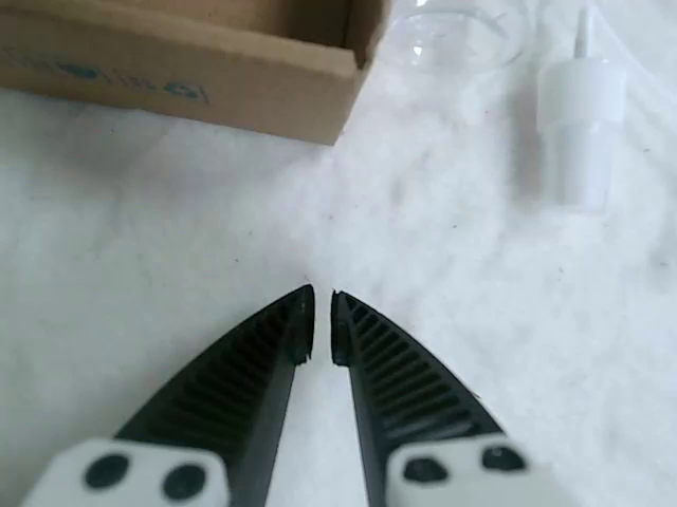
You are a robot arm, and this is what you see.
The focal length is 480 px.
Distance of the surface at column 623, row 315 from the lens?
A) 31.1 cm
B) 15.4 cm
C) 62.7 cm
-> B
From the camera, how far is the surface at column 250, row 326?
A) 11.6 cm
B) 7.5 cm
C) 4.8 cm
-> A
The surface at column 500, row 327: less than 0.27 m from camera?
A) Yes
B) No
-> A
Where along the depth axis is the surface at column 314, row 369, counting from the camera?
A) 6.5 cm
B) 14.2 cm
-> B
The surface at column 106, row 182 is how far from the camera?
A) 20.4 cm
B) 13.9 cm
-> B
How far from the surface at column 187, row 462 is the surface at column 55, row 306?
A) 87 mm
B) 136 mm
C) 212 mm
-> A
